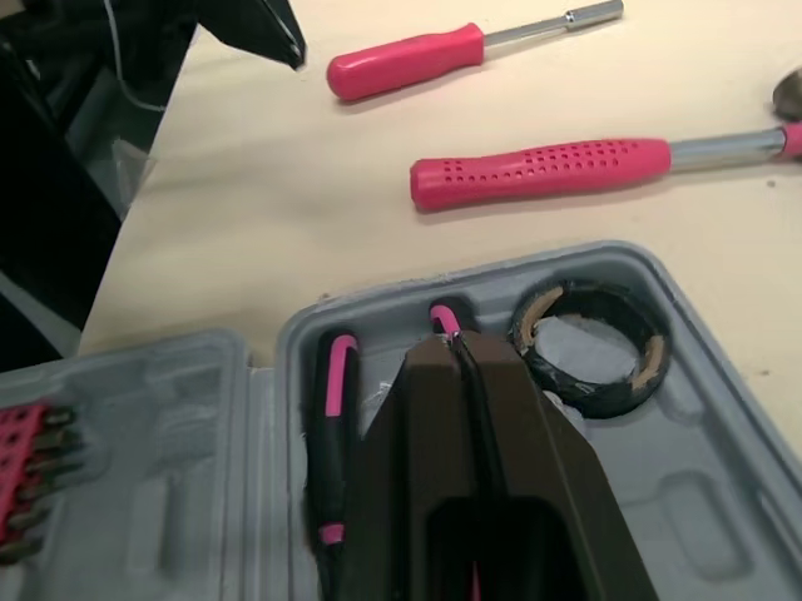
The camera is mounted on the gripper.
estimated width of the black tape roll seen at (605, 303) (centimeters):
5
depth of the black tape roll seen at (605, 303) (centimeters):
16
the tool case seen at (182, 503) z-depth (centimeters):
14
